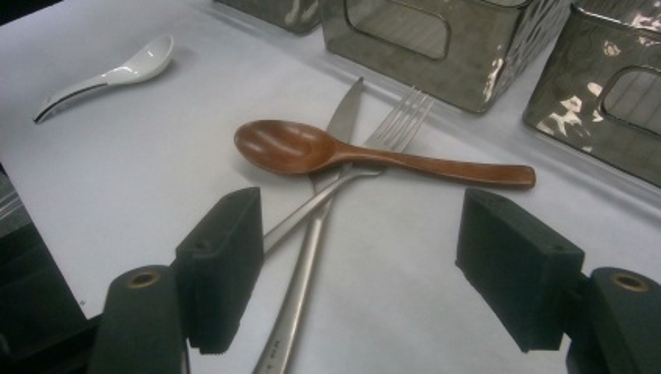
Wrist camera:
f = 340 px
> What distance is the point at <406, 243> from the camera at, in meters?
0.187 meters
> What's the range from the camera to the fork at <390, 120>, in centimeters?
24.0 centimeters
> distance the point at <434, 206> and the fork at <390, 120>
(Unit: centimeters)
7.4 centimeters
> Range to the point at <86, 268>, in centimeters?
19.9 centimeters
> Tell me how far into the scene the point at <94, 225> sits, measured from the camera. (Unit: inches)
8.5 inches
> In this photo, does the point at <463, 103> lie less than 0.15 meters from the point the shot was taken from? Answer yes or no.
no
